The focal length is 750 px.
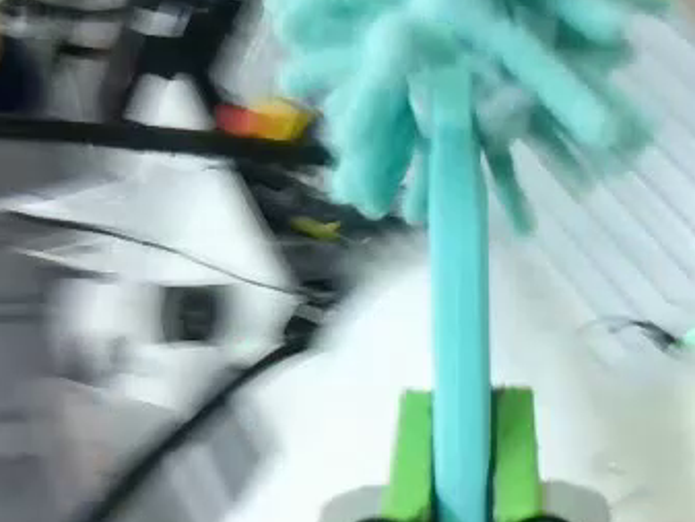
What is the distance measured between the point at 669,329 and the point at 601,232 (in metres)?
0.111

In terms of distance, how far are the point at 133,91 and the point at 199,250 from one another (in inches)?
57.18

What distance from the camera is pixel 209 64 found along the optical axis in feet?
7.655

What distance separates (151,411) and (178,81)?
49.1 centimetres

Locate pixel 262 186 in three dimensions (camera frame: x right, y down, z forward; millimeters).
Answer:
(-114, -98, 992)

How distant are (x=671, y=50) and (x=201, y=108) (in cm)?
69.4

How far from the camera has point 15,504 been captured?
2.661m

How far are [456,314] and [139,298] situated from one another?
41.94 inches

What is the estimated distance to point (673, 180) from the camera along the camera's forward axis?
588 millimetres

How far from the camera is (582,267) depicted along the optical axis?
657 millimetres

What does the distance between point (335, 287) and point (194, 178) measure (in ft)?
0.938

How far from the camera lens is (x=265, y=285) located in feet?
2.940

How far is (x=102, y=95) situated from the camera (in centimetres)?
230.3

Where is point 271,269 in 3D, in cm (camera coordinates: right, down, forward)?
(-9.1, 1.0, 88.9)

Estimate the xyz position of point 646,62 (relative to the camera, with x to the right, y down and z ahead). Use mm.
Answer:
(262, -176, 609)

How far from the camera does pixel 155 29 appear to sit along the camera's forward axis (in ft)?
7.176

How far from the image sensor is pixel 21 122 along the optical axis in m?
0.516

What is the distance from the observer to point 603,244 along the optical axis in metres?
0.642
